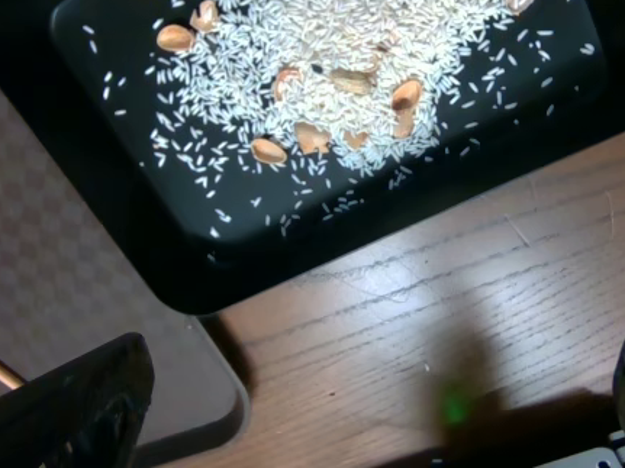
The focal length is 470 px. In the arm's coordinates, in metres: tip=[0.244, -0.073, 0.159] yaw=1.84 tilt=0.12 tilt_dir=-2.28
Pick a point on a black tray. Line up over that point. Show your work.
Black tray: at (202, 271)
Spot straight below the gripper: (400, 168)
Offset right in the image ~ -0.118 m
Offset up in the image ~ -0.066 m
Image right, in the arm's axes = (cos(yaw), sin(yaw)) = (cos(1.84), sin(1.84)) = (-0.266, 0.964)
Image up, in the arm's axes = (-sin(yaw), cos(yaw)) = (-0.964, -0.266)
Move = offset right * image right + offset up * image up = -0.118 * (-0.266, 0.964) + (-0.066) * (-0.964, -0.266) = (0.095, -0.096) m
New position = tip + move = (0.244, -0.073) + (0.095, -0.096) = (0.339, -0.169) m
Distance to move = sqrt(0.095**2 + (-0.096)**2) = 0.135 m
Already lined up (within 0.02 m)? 0.135 >= 0.02, so no
